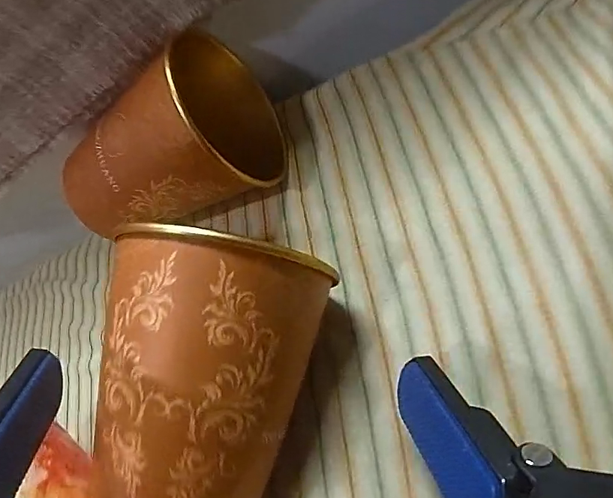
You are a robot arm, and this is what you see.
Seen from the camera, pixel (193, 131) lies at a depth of 14.9 cm.
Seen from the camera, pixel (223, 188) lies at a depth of 16.9 cm.
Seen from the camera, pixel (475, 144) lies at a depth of 15.5 cm.
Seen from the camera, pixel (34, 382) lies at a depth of 8.8 cm.
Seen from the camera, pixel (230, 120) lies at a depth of 19.1 cm.
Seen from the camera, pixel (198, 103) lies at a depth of 18.2 cm.
